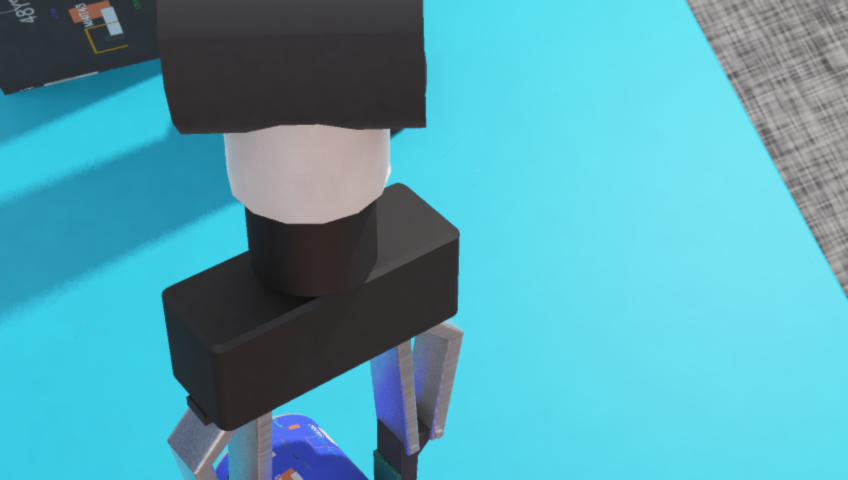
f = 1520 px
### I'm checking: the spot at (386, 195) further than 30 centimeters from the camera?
Yes

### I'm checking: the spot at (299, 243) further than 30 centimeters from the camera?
Yes

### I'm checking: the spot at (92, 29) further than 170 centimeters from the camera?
No

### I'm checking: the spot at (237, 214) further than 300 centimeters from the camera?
No

